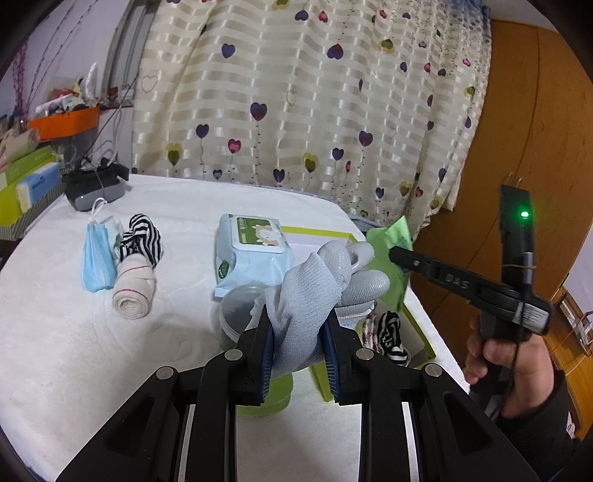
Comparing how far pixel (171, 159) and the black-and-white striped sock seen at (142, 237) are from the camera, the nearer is the black-and-white striped sock seen at (142, 237).
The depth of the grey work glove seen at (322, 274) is 107 mm.
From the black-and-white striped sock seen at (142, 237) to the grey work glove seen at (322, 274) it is 250 mm.
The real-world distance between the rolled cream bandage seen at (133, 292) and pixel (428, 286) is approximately 1177 mm.
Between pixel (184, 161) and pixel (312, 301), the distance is 700 mm.
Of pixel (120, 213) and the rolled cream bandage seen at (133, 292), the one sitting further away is pixel (120, 213).
